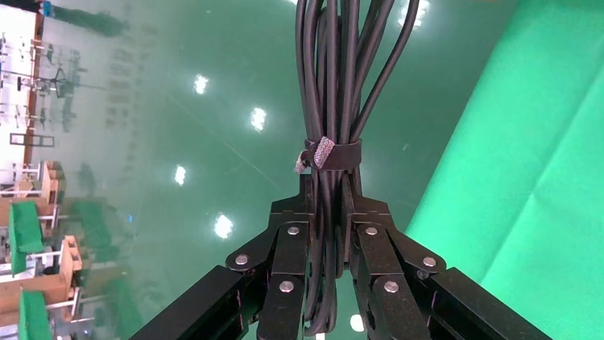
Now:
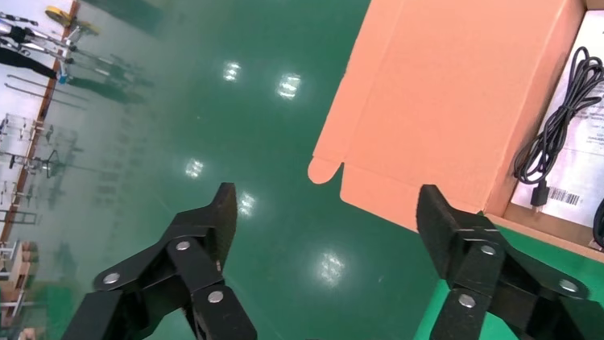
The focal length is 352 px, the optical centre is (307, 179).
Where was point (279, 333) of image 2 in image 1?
hidden
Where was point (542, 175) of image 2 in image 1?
out of view
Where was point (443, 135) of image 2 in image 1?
out of view
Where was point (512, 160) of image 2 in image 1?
out of view
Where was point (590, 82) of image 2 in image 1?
out of view
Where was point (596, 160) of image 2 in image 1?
out of view
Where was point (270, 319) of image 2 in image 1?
hidden
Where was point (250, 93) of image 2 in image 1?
out of view
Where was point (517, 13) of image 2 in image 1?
out of view
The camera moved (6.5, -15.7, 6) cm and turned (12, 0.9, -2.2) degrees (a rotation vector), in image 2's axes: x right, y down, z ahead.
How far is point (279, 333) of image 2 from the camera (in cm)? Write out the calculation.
Match in image 1: hidden, so can't triangulate
Depth ≈ 55.5 cm
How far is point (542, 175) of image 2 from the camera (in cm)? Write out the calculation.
Match in image 1: out of view, so can't triangulate
Depth ≈ 33.5 cm
